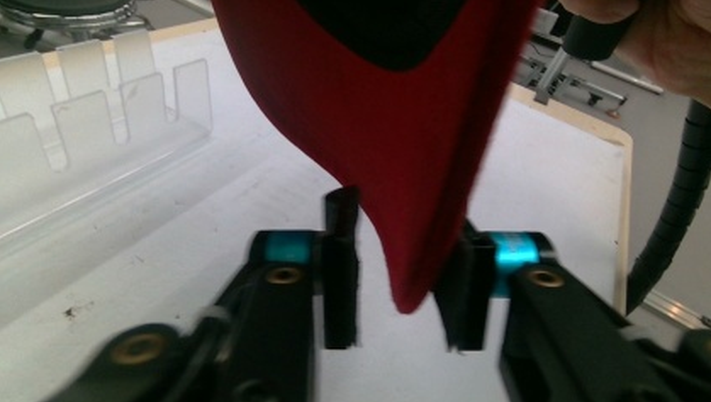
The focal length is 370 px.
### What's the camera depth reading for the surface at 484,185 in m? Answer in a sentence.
It's 0.350 m away.

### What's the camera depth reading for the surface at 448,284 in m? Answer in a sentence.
It's 0.088 m away.

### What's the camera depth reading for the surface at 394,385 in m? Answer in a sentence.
It's 0.190 m away.

